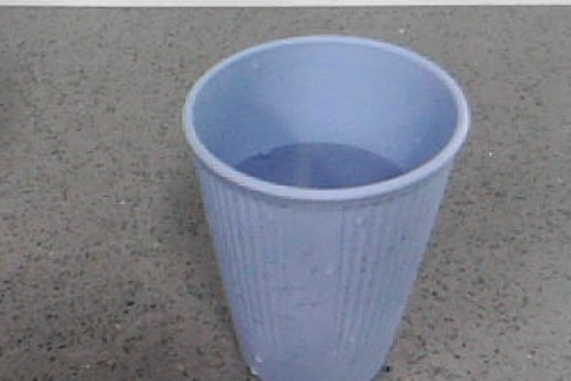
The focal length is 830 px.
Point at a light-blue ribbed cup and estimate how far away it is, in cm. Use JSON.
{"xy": [320, 237], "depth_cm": 22.7}
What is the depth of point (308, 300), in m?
0.250
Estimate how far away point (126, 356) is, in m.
0.319
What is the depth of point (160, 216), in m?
0.378
